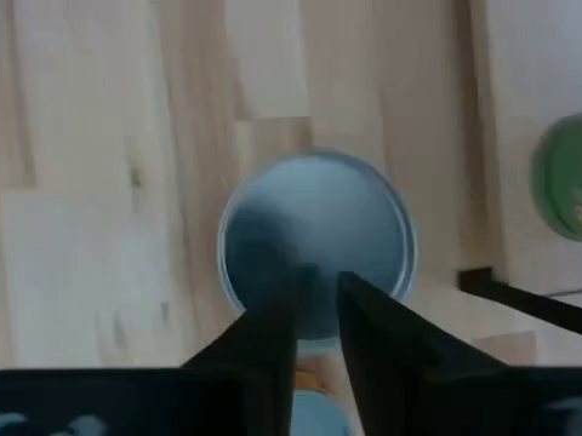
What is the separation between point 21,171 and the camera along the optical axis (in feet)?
0.682

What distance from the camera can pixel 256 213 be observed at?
0.416 feet

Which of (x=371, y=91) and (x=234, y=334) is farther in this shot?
(x=371, y=91)

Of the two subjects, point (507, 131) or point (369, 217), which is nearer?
point (369, 217)

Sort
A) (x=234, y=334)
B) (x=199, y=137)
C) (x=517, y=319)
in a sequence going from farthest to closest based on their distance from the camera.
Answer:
(x=517, y=319) > (x=199, y=137) > (x=234, y=334)

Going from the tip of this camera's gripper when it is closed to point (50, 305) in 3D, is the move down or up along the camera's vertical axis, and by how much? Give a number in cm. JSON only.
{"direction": "down", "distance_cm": 2.8}

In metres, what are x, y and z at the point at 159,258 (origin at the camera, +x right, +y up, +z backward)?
(-0.074, -0.023, -0.219)

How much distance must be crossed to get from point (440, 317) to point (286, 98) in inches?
6.40

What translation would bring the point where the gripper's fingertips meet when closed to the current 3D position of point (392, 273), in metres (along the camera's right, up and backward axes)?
(0.025, 0.003, -0.017)

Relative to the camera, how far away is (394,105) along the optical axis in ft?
0.784

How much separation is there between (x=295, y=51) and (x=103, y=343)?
19.9 cm

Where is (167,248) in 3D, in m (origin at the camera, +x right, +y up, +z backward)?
(-0.070, -0.018, -0.220)

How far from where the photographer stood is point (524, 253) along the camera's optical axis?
0.663 ft

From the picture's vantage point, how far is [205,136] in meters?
0.222

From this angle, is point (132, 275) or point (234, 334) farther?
point (132, 275)

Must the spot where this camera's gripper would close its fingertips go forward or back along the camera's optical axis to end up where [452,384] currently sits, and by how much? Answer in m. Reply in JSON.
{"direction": "back", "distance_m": 0.061}

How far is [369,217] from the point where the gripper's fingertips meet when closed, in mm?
33

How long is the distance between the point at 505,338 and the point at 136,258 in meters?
0.231

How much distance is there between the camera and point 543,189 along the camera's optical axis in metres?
0.196

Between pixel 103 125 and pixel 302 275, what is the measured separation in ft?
0.509

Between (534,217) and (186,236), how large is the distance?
0.607 ft

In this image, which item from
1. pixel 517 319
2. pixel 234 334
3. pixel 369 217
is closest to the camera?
pixel 234 334

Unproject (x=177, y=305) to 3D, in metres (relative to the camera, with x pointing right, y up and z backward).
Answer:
(-0.065, -0.050, -0.221)

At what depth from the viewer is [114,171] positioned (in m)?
0.215

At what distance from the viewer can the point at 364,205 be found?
128 mm

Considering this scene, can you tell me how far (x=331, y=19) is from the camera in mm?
233

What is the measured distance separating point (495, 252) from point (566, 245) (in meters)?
0.035
